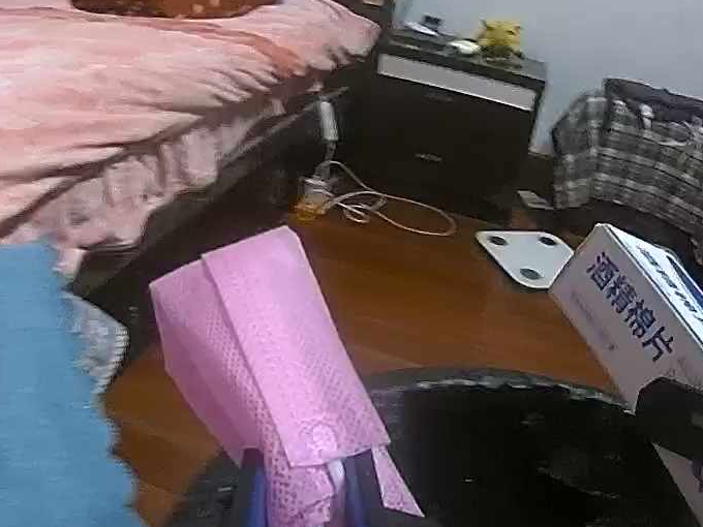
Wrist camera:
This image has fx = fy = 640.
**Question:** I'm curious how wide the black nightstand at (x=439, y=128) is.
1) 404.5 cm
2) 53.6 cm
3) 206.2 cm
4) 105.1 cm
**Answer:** 2) 53.6 cm

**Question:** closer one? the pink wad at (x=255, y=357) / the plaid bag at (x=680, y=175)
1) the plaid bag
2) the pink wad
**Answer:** 2) the pink wad

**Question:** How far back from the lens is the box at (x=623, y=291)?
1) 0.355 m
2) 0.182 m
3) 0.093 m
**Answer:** 2) 0.182 m

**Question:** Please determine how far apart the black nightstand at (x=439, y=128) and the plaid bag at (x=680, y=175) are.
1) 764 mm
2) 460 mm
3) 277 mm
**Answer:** 1) 764 mm

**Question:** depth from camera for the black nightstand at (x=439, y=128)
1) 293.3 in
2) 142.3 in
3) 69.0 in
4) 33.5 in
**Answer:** 3) 69.0 in

